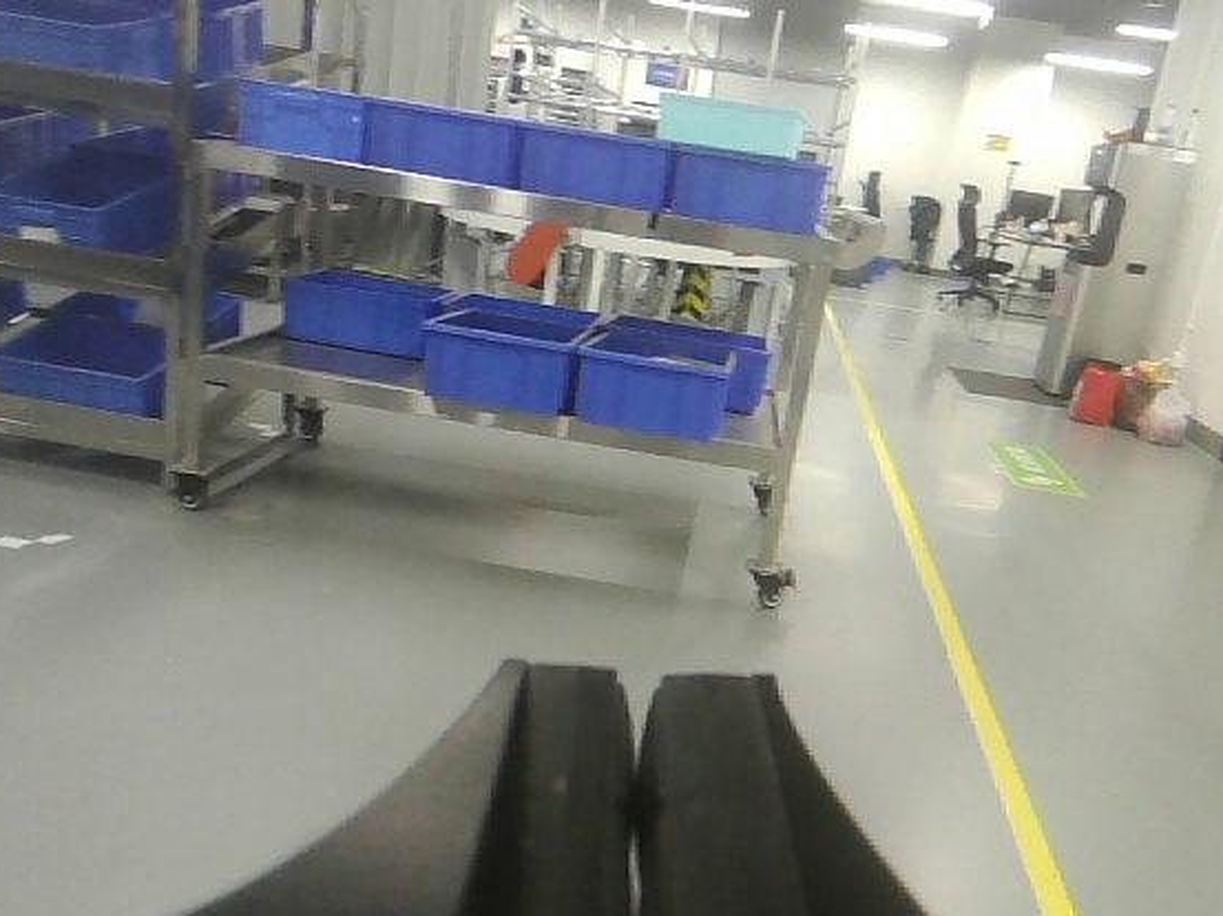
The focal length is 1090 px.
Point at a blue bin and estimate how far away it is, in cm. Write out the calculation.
Location: (580, 164)
Edges: (522, 154), (670, 178)
Apparent size = sqrt((670 - 522)^2 + (178 - 154)^2) = 150 px
Actual size ≈ 33.3 cm
Distance = focal length * actual size / apparent size = 1090 * 33.3 / 150 = 242.0 cm
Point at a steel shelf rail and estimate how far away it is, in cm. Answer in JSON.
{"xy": [761, 443], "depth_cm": 252.7}
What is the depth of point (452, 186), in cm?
239.9
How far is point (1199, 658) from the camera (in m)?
2.776
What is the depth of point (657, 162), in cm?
234.1
